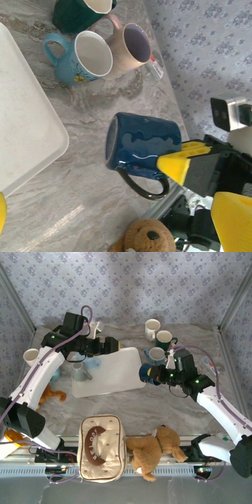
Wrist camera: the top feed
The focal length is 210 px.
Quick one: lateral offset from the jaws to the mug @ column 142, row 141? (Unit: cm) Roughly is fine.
Looks like 4cm to the right.
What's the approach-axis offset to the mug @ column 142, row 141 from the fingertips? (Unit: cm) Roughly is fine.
About 16cm, forward only.
